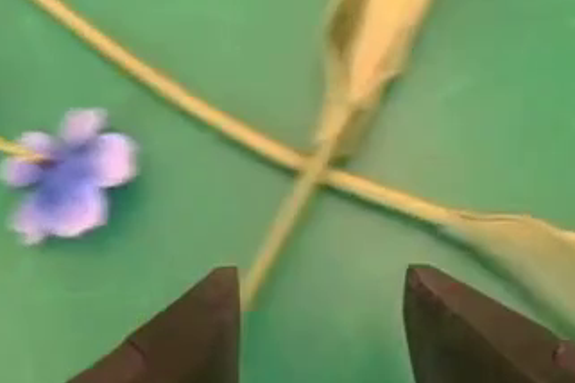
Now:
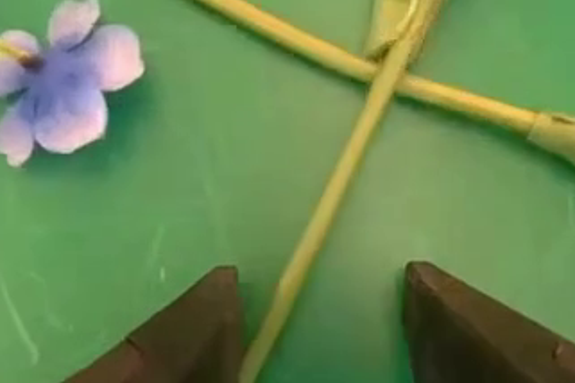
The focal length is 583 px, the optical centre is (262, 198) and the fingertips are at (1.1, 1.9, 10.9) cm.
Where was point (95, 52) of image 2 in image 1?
[97, 155]
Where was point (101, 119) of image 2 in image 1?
[102, 209]
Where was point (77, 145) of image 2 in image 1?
[81, 229]
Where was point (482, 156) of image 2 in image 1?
[404, 244]
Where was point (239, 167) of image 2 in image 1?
[208, 248]
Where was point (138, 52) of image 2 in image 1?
[132, 156]
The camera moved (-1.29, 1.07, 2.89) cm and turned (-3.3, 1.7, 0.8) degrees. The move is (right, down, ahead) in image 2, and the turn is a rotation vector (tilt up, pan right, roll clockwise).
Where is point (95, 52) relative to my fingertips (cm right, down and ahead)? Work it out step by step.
Match in image 1: (97, 155)
Lens distortion: small
Without the rotation = (97, 155) rotated by (3.3, -1.7, -0.8) degrees = (76, 123)
Parallax in y = 123 − 52 = 71 px
Pixels from centre = 123 − 198 = -75 px
Depth = (focal length × move down − pixels from centre × move ahead) / parallax = (583 × 1.07 − (-75) × 2.89) / 71 = (623.81 − (-216.75)) / 71 = 840.56 / 71 = 11.8 cm
Right of the camera = (x − centre x) × depth / focal length = (95 − 262) × 11.8 / 583 = -3.4 cm
Down from the camera = (y − centre y) × depth / focal length = (52 − 198) × 11.8 / 583 = -3.0 cm
From the fingertips = (right, down, depth) − fingertips = (-3.4, -3.0, 11.8) − (1.1, 1.9, 10.9) = (-4.5, -4.9, 0.9) cm
Is that point where the fingertips would close? no
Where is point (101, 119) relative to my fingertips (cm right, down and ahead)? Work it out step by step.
Match in image 1: (102, 209)
Lens distortion: small
Without the rotation = (102, 209) rotated by (3.3, -1.7, -0.8) degrees = (83, 178)
Parallax in y = 178 − 119 = 59 px
Pixels from centre = 178 − 198 = -20 px
Depth = (focal length × move down − pixels from centre × move ahead) / parallax = (583 × 1.07 − (-20) × 2.89) / 59 = (623.81 − (-57.8)) / 59 = 681.61 / 59 = 11.6 cm
Right of the camera = (x − centre x) × depth / focal length = (101 − 262) × 11.6 / 583 = -3.2 cm
Down from the camera = (y − centre y) × depth / focal length = (119 − 198) × 11.6 / 583 = -1.6 cm
From the fingertips = (right, down, depth) − fingertips = (-3.2, -1.6, 11.6) − (1.1, 1.9, 10.9) = (-4.3, -3.5, 0.7) cm
Is that point where the fingertips would close? no
